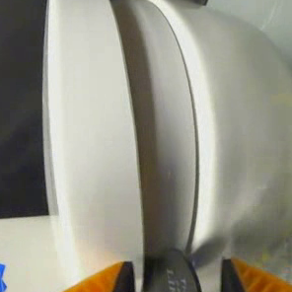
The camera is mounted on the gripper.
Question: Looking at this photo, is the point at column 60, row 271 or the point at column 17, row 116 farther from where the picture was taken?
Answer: point at column 17, row 116

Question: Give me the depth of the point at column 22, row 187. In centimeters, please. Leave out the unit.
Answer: 99.3

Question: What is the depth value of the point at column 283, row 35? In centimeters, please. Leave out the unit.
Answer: 57.1

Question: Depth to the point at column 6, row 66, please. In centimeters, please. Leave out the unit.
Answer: 75.3

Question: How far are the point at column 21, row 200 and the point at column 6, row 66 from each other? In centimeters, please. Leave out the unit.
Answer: 51.8

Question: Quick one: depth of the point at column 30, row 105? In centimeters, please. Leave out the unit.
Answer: 84.3

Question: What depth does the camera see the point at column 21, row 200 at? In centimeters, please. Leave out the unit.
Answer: 102.1

